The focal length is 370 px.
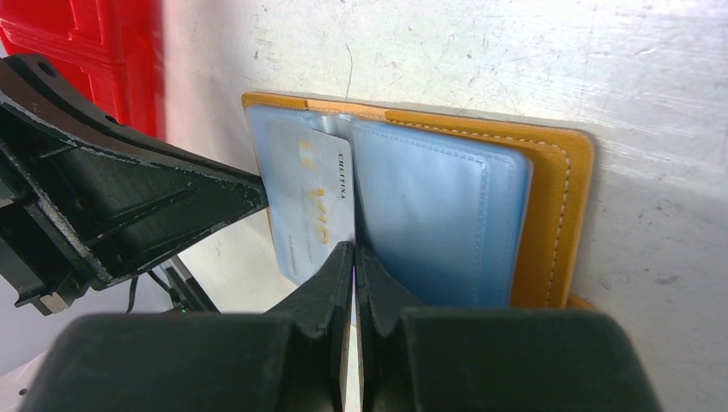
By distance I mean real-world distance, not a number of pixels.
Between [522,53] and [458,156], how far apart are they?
0.029 metres

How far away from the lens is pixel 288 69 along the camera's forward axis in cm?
15.5

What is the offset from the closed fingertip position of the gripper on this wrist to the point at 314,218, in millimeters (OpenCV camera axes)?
(-18, -12, 20)

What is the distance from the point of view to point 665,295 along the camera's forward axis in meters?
0.078

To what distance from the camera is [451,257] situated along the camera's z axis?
0.114 meters

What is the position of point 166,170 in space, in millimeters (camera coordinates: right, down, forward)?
(-90, -16, 170)

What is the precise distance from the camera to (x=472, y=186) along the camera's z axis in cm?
10.0

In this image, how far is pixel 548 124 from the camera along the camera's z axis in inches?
3.31

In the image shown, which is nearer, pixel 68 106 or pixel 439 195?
pixel 439 195

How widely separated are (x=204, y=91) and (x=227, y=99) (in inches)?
1.31

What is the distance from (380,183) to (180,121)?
0.743 feet

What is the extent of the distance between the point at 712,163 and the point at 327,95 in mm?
112

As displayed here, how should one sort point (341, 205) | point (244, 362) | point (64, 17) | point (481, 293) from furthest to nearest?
point (64, 17)
point (341, 205)
point (481, 293)
point (244, 362)

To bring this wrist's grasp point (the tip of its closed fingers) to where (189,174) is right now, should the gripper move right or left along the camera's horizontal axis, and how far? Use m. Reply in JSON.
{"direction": "left", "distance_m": 0.077}

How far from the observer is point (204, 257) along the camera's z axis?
38.1 cm

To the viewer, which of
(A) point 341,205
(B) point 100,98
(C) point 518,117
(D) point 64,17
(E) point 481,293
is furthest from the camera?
(B) point 100,98

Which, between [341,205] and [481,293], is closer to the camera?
[481,293]

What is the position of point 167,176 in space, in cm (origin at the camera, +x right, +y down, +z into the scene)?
(-9.0, -1.3, 17.2)

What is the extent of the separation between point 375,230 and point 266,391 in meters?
0.111

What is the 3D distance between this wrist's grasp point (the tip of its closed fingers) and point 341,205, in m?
0.019

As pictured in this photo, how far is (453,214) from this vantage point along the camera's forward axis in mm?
108

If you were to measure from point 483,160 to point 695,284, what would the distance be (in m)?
0.050

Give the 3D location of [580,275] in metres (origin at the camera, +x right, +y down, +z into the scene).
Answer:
(0.053, 0.017, 0.090)

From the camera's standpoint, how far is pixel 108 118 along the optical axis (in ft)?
0.584

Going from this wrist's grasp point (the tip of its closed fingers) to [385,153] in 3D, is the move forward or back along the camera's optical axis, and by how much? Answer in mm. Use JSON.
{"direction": "back", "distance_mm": 26}

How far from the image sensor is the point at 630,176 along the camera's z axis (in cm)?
7.5

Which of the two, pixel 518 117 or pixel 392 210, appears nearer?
pixel 518 117
